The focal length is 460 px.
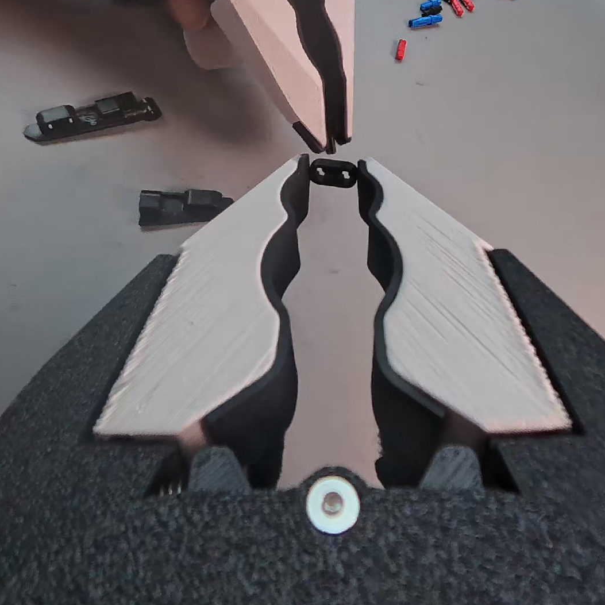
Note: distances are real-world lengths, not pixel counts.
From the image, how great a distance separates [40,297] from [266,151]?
10.8cm

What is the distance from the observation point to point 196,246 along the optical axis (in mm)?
98

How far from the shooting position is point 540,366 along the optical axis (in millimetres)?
73

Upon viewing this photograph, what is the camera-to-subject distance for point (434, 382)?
0.236 ft

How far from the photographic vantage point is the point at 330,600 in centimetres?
5.2

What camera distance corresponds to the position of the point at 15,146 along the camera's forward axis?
0.19 meters

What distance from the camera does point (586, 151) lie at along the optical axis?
245 mm

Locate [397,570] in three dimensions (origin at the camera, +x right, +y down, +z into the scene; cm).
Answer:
(1.0, 2.6, 5.3)

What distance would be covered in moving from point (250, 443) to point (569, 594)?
0.147ft

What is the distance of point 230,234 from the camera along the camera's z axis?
0.10 m

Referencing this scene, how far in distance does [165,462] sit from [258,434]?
0.02 m

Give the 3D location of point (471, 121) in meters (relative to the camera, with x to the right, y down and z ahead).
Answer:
(0.096, -0.104, 0.239)

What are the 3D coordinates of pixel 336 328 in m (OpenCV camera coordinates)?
(0.015, 0.007, 0.188)

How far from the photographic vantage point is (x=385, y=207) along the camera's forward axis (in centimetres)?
10.6

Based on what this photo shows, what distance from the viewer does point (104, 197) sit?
19.0 centimetres

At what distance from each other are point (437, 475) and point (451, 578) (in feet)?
0.04
